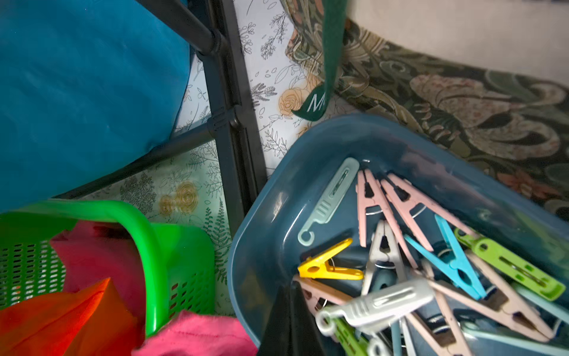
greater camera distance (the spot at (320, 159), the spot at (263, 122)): The spot at (263, 122)
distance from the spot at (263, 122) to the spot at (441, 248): 19cm
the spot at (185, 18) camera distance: 17cm
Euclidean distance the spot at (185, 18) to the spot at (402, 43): 18cm
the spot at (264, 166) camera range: 21cm
